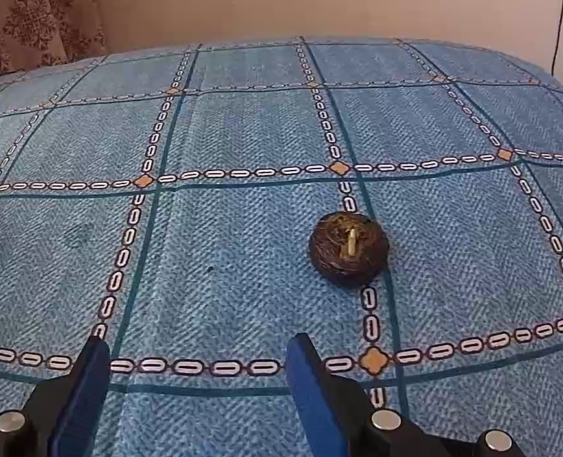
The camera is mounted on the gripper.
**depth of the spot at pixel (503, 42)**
about 1061 mm

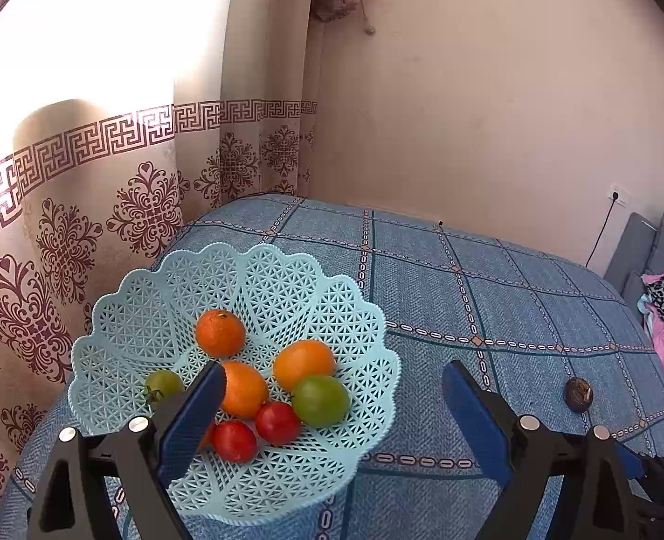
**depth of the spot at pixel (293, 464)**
about 137 mm

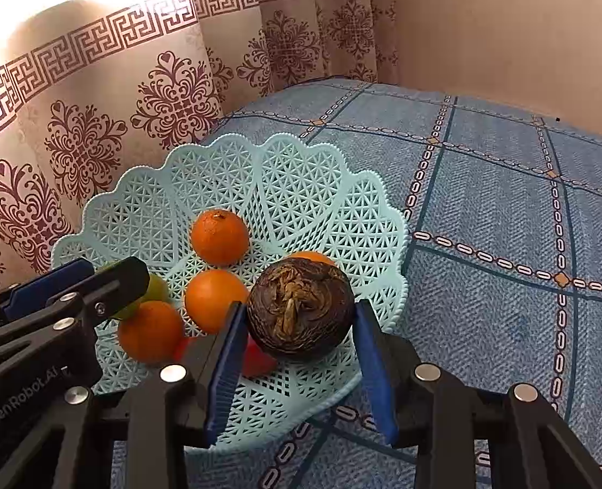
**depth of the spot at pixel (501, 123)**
about 332 mm

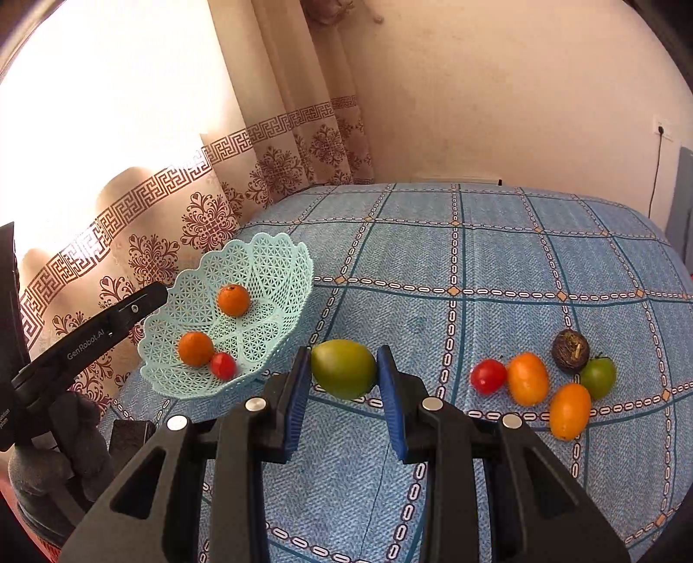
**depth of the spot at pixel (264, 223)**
about 463 mm

